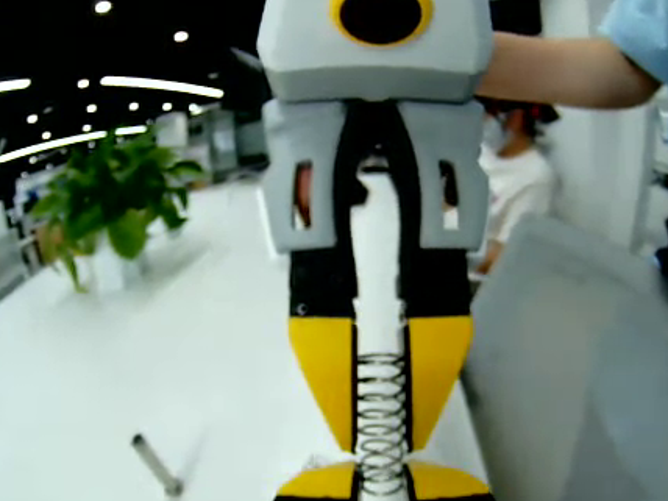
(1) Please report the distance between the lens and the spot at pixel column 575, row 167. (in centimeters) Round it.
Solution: 153 centimeters
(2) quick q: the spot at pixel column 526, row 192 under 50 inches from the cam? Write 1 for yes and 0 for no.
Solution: 1
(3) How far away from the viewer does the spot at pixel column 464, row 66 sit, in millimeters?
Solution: 92 millimeters
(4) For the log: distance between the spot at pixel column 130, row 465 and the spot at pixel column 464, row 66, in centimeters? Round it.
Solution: 33 centimeters
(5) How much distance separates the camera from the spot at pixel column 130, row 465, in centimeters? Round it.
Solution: 19 centimeters
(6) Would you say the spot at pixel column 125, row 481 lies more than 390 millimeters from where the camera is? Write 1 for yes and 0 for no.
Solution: 0
